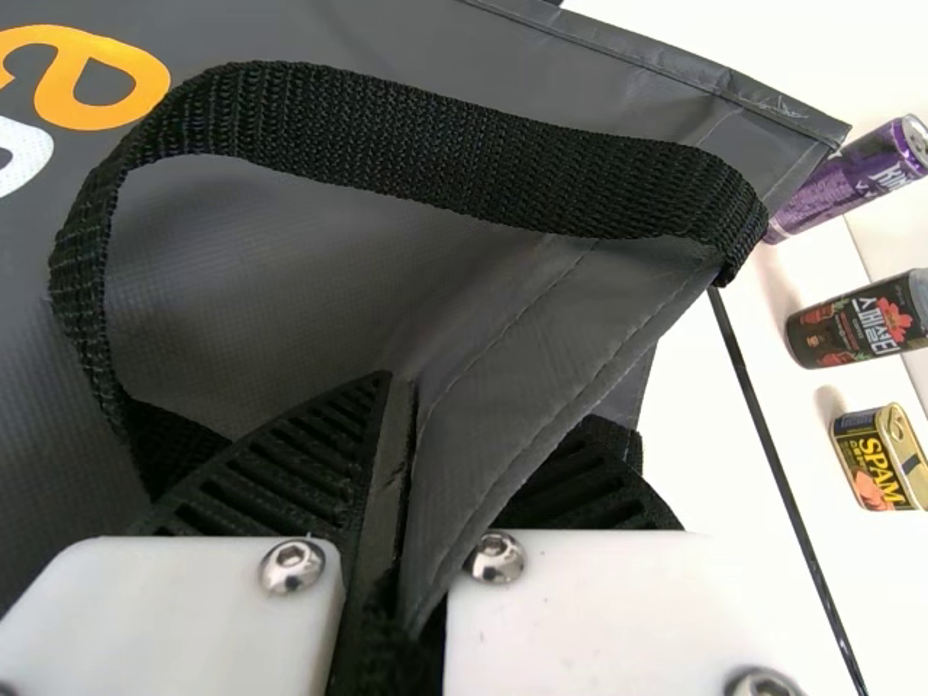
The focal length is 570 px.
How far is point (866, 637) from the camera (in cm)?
48.9
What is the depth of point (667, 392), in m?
0.47
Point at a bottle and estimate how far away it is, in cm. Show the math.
Pixel: (877, 319)
Edges: (853, 291), (873, 357)
Apparent size = √((873 - 853)² + (357 - 291)²) = 69 px
Physical size ≈ 5.9 cm
Depth = focal length · physical size / apparent size = 570 · 5.9 / 69 = 48.7 cm
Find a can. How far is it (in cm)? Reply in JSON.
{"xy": [880, 456], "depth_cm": 51.7}
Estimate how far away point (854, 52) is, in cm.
61.0
